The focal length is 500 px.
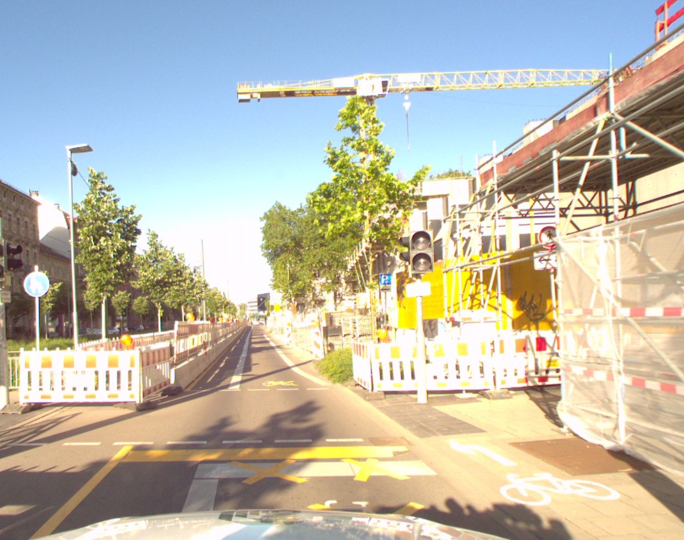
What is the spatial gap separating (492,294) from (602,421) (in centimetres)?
822

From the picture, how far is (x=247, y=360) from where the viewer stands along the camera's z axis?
20.0 m

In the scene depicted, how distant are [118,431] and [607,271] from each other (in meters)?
6.42

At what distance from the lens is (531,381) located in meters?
9.68

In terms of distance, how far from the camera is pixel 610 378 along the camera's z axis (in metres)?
5.90

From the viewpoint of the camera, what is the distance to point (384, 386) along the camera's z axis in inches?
397

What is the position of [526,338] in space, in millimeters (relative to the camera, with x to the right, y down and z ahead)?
(3200, 1245, 9708)

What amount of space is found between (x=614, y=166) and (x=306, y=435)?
203 inches

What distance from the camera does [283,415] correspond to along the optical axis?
26.6ft

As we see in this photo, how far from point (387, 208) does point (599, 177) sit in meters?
5.95

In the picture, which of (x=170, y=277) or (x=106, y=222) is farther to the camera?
(x=170, y=277)

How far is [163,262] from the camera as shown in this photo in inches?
996

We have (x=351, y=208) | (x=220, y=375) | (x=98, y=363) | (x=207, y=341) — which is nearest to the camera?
(x=98, y=363)

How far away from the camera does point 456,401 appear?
9.19m

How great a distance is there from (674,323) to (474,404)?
4201 mm

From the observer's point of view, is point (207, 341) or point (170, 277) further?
point (170, 277)

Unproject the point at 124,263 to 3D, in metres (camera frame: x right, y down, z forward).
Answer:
(-6.81, -0.24, 14.80)

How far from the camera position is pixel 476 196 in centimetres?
1090

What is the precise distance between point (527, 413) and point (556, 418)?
739mm

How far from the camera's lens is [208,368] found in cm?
1661

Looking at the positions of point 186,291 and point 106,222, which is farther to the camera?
point 186,291

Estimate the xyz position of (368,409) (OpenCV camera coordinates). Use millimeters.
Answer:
(418, 2424, 8867)

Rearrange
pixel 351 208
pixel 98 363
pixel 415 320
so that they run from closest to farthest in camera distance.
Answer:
pixel 98 363, pixel 351 208, pixel 415 320
